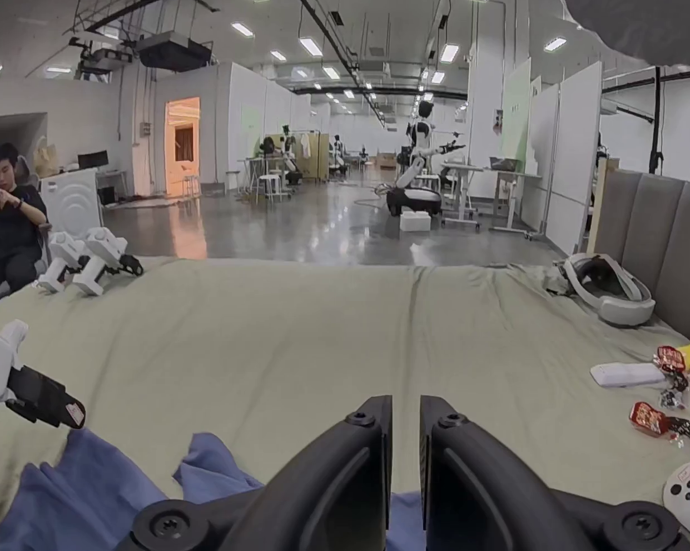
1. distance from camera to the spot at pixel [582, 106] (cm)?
189.3 centimeters
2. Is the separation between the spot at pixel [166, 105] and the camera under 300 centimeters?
nope
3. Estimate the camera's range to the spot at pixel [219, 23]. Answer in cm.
520.0 centimeters
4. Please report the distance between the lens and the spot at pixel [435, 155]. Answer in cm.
388.7 centimeters
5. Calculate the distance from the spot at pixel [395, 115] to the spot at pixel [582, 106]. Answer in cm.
491.4 centimeters
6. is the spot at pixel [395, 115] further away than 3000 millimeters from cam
yep
